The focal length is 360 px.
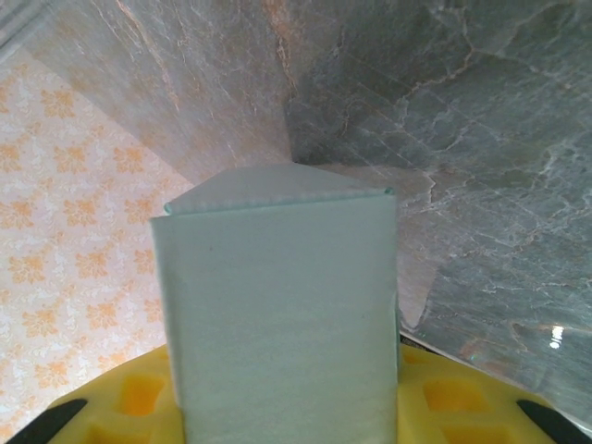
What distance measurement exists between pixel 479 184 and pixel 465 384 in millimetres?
69

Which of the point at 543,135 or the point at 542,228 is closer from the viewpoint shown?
the point at 543,135

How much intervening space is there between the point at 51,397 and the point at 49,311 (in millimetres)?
149

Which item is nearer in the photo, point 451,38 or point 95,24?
point 451,38

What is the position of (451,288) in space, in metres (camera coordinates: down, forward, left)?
(0.041, 0.215, -0.091)

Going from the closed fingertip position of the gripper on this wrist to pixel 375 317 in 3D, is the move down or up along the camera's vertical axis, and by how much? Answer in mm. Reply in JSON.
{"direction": "up", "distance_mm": 18}

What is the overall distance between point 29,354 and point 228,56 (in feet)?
2.258

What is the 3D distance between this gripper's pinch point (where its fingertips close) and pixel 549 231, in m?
0.085

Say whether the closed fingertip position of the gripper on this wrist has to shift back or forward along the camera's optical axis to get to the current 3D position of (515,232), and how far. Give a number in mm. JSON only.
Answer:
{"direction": "forward", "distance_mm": 30}

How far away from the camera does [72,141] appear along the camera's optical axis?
2.008ft

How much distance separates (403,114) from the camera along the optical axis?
109 millimetres

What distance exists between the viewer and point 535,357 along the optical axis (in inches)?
8.79

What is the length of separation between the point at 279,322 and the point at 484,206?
3.66 inches

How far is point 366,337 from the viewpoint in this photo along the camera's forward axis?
0.063 m

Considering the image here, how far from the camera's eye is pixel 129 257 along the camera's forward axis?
65.3 centimetres

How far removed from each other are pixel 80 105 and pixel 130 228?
0.226 m

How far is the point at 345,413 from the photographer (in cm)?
6.6

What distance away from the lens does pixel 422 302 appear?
0.954ft

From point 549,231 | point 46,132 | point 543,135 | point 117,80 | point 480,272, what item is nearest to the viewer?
point 543,135

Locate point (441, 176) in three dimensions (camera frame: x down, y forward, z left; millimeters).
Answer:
(-15, 124, -49)

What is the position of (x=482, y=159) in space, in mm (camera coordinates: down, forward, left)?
(-17, 103, -52)

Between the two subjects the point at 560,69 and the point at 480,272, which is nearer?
the point at 560,69

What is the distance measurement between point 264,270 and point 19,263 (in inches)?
27.81

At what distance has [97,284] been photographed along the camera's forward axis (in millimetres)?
636

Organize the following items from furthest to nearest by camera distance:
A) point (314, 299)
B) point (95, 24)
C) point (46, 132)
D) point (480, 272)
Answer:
point (46, 132) → point (95, 24) → point (480, 272) → point (314, 299)

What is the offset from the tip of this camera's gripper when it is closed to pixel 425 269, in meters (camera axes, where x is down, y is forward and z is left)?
(-0.005, 0.123, -0.075)

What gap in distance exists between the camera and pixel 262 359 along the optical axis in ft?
0.201
